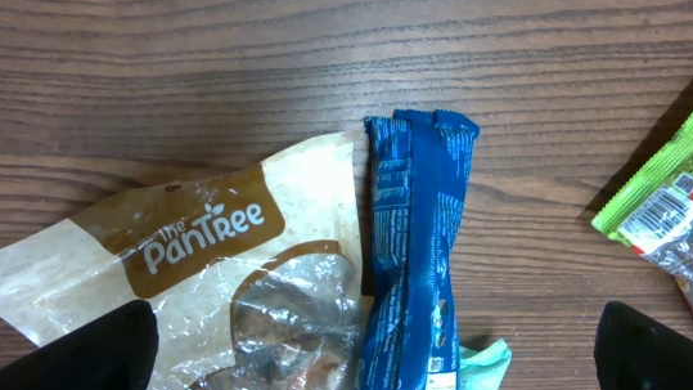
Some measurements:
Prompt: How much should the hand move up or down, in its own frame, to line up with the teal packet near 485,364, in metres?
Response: 0.126 metres down

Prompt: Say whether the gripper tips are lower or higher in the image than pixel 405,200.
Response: Lower

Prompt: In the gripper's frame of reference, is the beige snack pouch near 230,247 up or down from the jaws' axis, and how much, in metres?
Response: 0.037 metres down

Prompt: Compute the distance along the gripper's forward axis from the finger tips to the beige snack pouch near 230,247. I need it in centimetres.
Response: 8.2 centimetres

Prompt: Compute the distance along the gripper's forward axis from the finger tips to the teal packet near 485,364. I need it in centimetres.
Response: 9.4 centimetres

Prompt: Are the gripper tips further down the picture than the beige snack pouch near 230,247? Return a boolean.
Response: True

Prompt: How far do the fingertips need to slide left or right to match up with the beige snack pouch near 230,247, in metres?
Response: 0.062 metres left

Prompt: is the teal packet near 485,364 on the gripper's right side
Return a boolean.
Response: True

